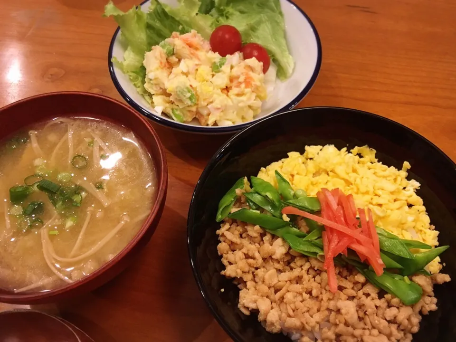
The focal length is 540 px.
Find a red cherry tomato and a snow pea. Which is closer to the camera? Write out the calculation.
Red cherry tomato: at (225, 40), depth ≈ 40.2 cm
Snow pea: at (395, 285), depth ≈ 29.0 cm
Comparison: 29.0 < 40.2
Closer: snow pea
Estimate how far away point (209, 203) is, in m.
0.318
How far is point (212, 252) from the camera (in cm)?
31.1
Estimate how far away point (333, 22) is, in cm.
45.8
